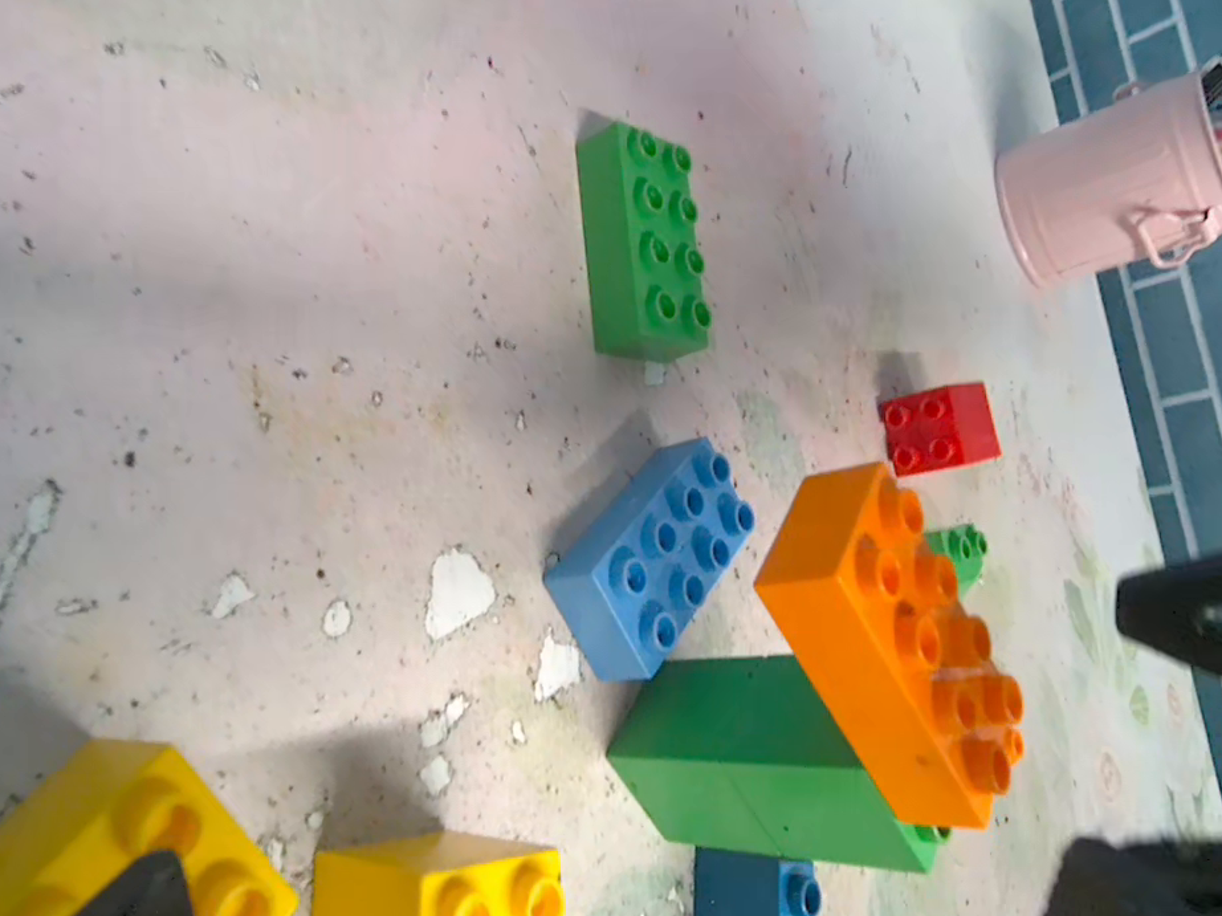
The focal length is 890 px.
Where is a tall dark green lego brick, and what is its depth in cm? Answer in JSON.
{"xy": [638, 175], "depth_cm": 26.9}
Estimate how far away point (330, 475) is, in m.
0.20
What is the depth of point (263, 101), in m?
0.20
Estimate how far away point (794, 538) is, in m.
0.17
